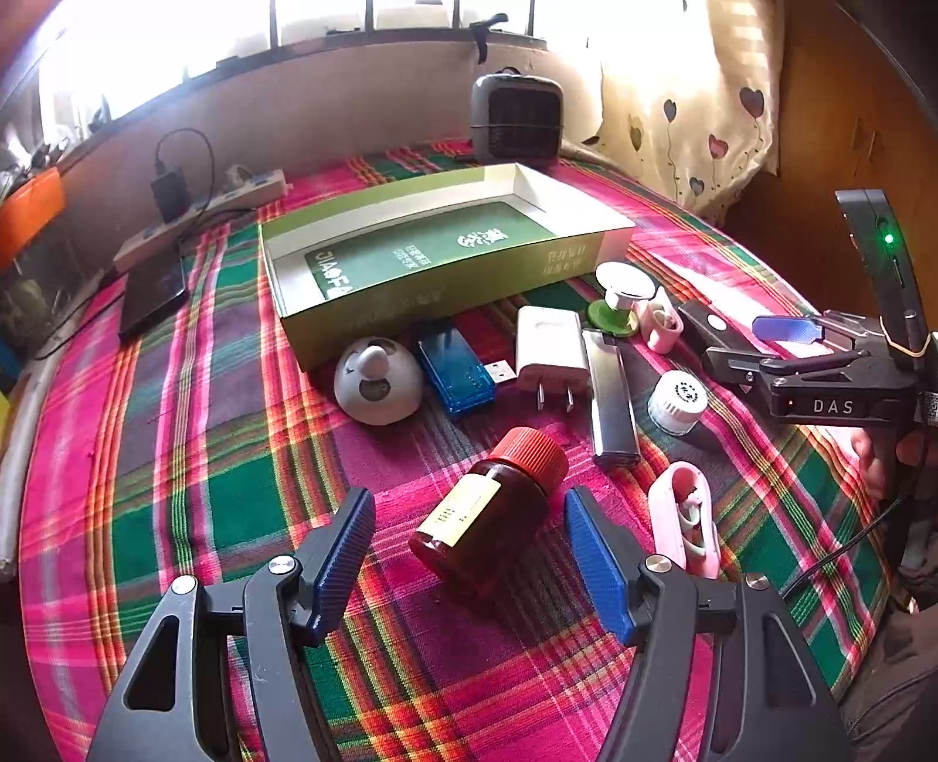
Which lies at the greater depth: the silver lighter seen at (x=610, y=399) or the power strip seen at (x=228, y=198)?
the power strip
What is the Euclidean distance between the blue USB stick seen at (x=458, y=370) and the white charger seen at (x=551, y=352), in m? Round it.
0.04 m
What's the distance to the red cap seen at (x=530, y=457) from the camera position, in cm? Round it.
12 cm
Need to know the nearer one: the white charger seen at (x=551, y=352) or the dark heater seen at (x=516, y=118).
the white charger
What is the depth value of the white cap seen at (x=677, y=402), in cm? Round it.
14 cm
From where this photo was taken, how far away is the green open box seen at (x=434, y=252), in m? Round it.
0.24 m
